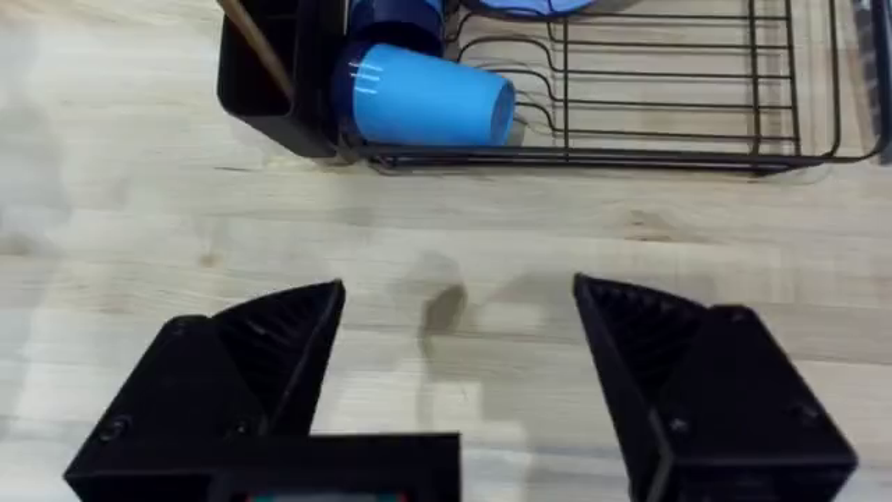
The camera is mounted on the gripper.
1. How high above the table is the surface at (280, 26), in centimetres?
About 11.2 cm
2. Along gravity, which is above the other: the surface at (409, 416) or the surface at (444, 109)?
The surface at (444, 109)
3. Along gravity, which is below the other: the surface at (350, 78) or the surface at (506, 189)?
The surface at (506, 189)
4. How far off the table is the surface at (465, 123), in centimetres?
About 10.1 cm
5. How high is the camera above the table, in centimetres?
About 43.7 cm
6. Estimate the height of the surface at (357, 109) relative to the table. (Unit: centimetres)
About 8.8 cm
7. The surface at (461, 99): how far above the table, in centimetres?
About 10.7 cm
